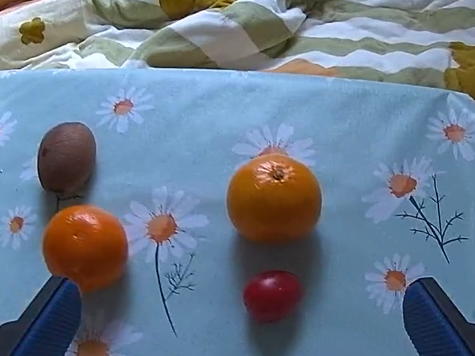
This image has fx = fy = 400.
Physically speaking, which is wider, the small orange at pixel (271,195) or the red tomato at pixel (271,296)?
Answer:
small orange
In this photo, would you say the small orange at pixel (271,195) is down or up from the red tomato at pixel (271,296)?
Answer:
up
